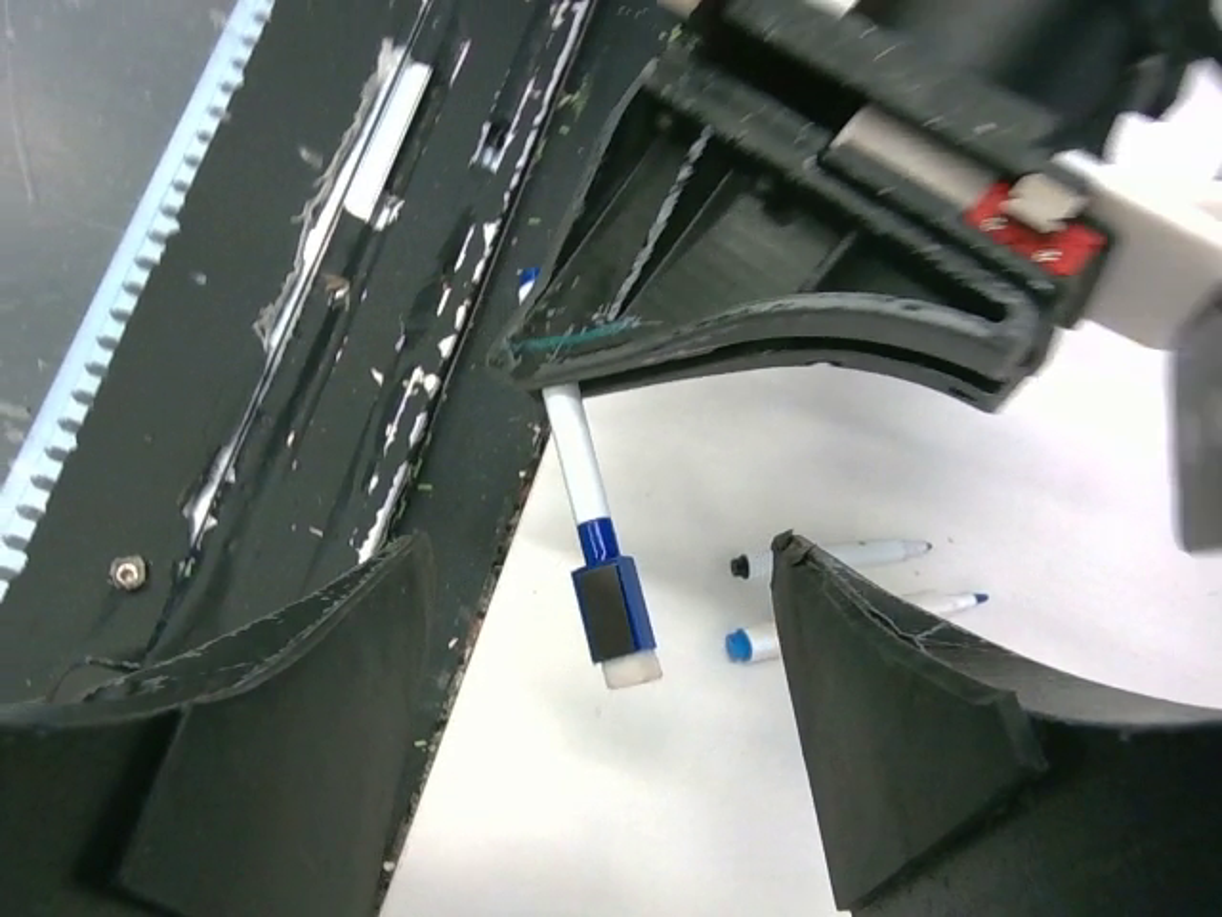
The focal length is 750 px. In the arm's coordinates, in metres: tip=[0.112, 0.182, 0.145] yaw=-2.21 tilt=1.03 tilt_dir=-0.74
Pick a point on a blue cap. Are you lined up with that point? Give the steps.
Blue cap: at (736, 640)
Going straight down, the gripper lands at: (584, 548)
Offset right in the picture ~ 0.072 m
Offset up in the picture ~ -0.033 m
Picture right, in the arm's axes = (cos(yaw), sin(yaw)) = (cos(-2.21), sin(-2.21)) = (-0.597, -0.803)
Picture up, in the arm's axes = (-sin(yaw), cos(yaw)) = (0.803, -0.597)
Move = offset right * picture right + offset up * picture up = 0.072 * (-0.597, -0.803) + (-0.033) * (0.803, -0.597) = (-0.069, -0.038) m
New position = tip + move = (0.112, 0.182) + (-0.069, -0.038) = (0.043, 0.144) m
Distance to move = sqrt((-0.069)**2 + (-0.038)**2) = 0.079 m
Lined up (within 0.02 m)? 0.079 >= 0.02, so no
